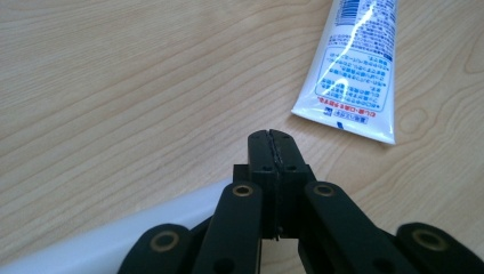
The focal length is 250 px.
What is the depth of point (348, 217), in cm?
6.1
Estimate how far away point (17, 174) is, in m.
0.131
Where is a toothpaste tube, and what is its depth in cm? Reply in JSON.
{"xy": [345, 99], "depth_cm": 14.9}
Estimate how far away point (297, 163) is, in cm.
8.3
